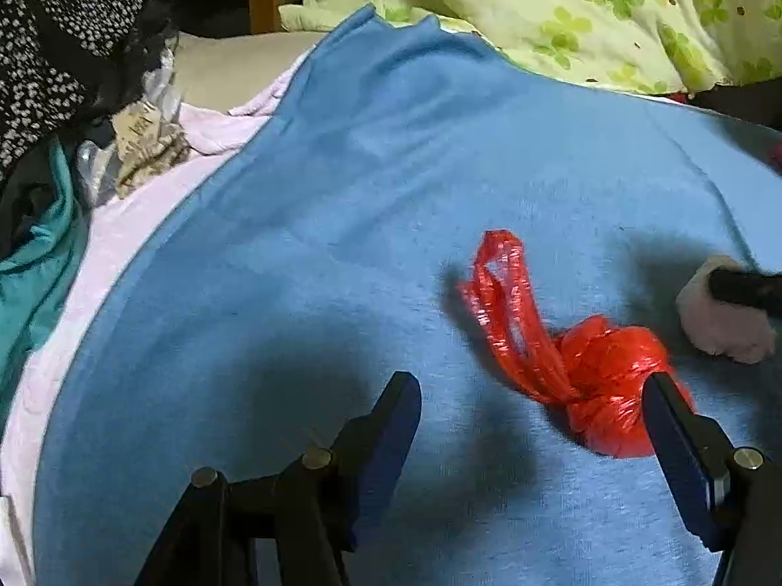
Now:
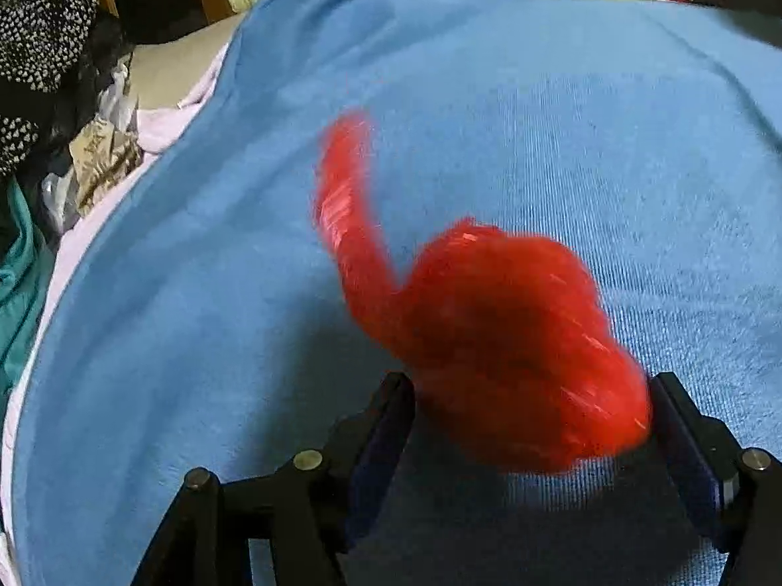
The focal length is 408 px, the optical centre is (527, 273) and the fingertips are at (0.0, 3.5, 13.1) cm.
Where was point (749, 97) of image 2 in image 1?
[731, 214]
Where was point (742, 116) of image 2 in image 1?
[723, 230]
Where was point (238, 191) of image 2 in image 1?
[337, 222]
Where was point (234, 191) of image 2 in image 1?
[333, 220]
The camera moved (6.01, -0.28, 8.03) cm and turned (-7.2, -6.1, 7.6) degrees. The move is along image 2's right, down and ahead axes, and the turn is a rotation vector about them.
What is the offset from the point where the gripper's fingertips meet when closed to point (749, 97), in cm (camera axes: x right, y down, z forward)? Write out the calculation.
Match in image 1: (731, 214)
Lens distortion: too large to triangulate
Depth by eye ≈ 22.3 cm
Right of the camera ≈ 14.8 cm
Down from the camera ≈ -11.8 cm
From the fingertips = (right, down, depth) - fingertips = (14.8, -11.8, 22.3) - (0.0, 3.5, 13.1) = (14.8, -15.3, 9.2) cm
Between the fingers? no
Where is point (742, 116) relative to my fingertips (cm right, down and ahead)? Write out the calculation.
Match in image 1: (723, 230)
Lens distortion: too large to triangulate
Depth by eye ≈ 21.2 cm
Right of the camera ≈ 13.2 cm
Down from the camera ≈ -9.7 cm
From the fingertips = (right, down, depth) - fingertips = (13.2, -9.7, 21.2) - (0.0, 3.5, 13.1) = (13.2, -13.2, 8.1) cm
Between the fingers? no
